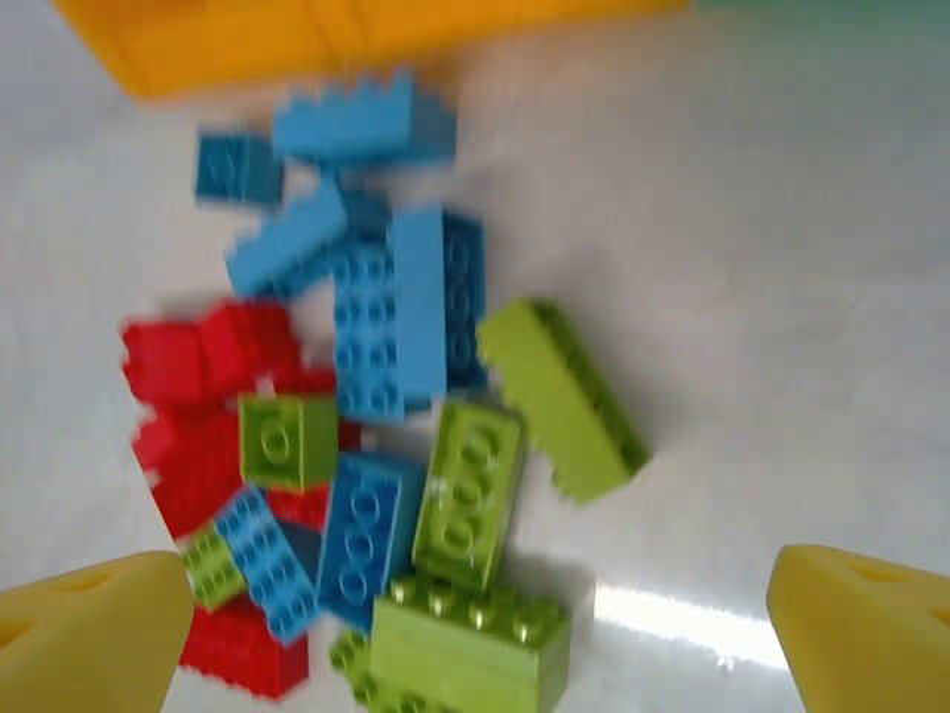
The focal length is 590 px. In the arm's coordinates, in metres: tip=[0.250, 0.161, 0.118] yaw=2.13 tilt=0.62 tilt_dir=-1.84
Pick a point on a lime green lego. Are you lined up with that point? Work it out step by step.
Lime green lego: pixel (529, 342)
Going straight down, the gripper lands at: (603, 475)
Error right in the image: about -0.022 m
Error up in the image: about 0.038 m
Image right, in the arm's axes = (cos(yaw), sin(yaw)) = (cos(2.13), sin(2.13)) = (-0.531, 0.848)
Image up, in the arm's axes = (-sin(yaw), cos(yaw)) = (-0.848, -0.531)
Move = error right * image right + error up * image up = -0.022 * (-0.531, 0.848) + 0.038 * (-0.848, -0.531) = (-0.021, -0.039) m
Target = tip + move = (0.250, 0.161) + (-0.021, -0.039) = (0.229, 0.122) m
Distance to move = sqrt((-0.021)^2 + (-0.039)^2) = 0.044 m
Lined up (within 0.02 m)? 0.044 >= 0.02, so no
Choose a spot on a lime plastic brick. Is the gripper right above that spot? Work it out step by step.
Lime plastic brick: pixel (288, 431)
Going straight down, the gripper lands at: (603, 475)
Error right in the image: about -0.113 m
Error up in the image: about 0.008 m
Image right, in the arm's axes = (cos(yaw), sin(yaw)) = (cos(2.13), sin(2.13)) = (-0.531, 0.848)
Image up, in the arm's axes = (-sin(yaw), cos(yaw)) = (-0.848, -0.531)
Move = error right * image right + error up * image up = -0.113 * (-0.531, 0.848) + 0.008 * (-0.848, -0.531) = (0.053, -0.100) m
Target = tip + move = (0.250, 0.161) + (0.053, -0.100) = (0.303, 0.061) m
Distance to move = sqrt(0.053^2 + (-0.100)^2) = 0.113 m
Lined up (within 0.02 m)? 0.113 >= 0.02, so no
